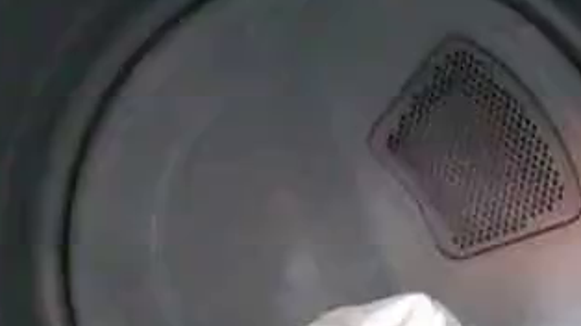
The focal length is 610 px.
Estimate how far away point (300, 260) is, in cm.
70.0
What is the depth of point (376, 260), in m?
0.695
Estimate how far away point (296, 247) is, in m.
0.700
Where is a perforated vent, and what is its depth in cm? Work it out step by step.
Position in the image: (465, 141)
Endpoints: (418, 72), (528, 235)
Size in pixels = sqrt((528 - 418)**2 + (235 - 72)**2) = 197 px
Real size ~ 21.5 cm
Depth = focal length * real size / size in pixels = 610 * 21.5 / 197 = 66.6 cm
